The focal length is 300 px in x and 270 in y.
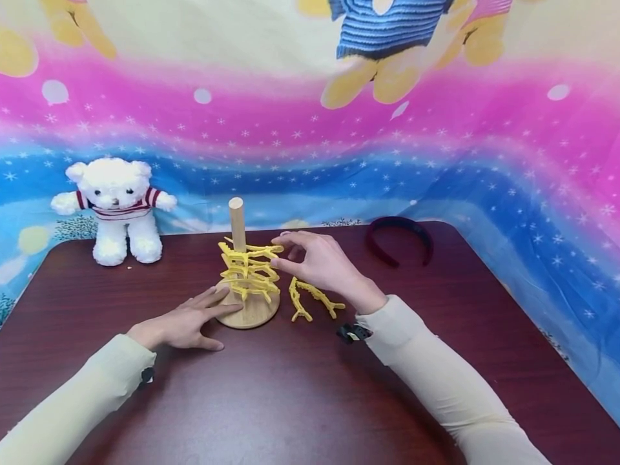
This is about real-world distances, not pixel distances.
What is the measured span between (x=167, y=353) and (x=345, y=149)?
54.7cm

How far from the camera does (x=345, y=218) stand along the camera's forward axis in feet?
2.604

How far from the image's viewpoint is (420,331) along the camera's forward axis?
15.86 inches

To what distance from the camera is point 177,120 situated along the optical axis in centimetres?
50.0

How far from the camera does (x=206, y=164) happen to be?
1.940ft

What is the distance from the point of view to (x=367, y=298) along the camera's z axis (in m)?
0.412

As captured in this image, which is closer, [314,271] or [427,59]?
[314,271]

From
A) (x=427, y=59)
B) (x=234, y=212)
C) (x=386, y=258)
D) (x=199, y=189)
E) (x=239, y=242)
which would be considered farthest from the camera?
(x=386, y=258)

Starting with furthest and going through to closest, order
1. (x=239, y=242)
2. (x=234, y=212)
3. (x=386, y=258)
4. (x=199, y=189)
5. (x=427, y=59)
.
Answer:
1. (x=386, y=258)
2. (x=199, y=189)
3. (x=427, y=59)
4. (x=239, y=242)
5. (x=234, y=212)

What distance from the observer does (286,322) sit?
1.879ft

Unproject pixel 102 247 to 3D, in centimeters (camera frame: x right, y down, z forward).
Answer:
(-44.3, 3.6, 59.6)

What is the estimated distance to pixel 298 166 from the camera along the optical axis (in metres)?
0.646

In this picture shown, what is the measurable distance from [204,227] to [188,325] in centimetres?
32.2

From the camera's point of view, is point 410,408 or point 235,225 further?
point 410,408

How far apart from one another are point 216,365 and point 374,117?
56.4cm

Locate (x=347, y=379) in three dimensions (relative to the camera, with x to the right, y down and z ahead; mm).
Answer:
(60, 270, 514)

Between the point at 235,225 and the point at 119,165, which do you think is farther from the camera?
the point at 119,165

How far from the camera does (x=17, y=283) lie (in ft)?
1.810

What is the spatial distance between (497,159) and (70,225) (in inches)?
37.64

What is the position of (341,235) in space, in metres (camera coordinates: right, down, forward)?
(0.080, 0.007, 0.811)

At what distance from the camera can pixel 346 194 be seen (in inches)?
29.62

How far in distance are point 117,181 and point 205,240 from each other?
0.267 meters

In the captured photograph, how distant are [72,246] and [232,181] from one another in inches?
17.09
